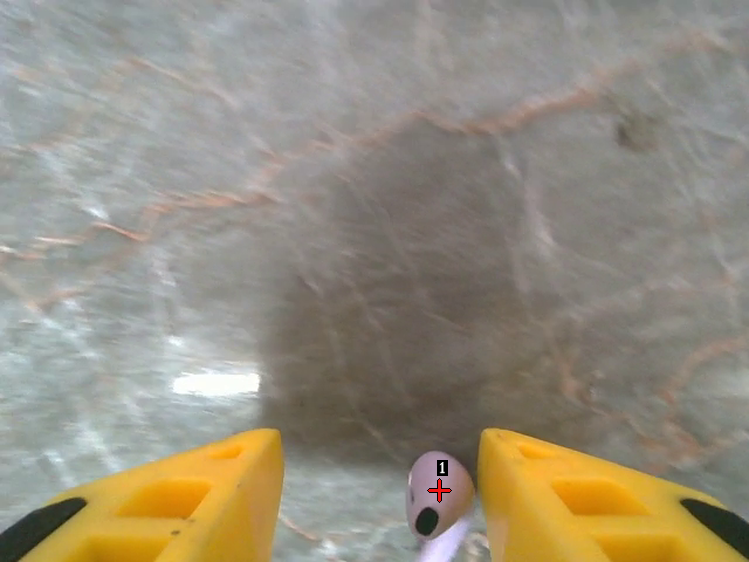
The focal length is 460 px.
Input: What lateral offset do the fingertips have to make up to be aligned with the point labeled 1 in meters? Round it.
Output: 0.01 meters right
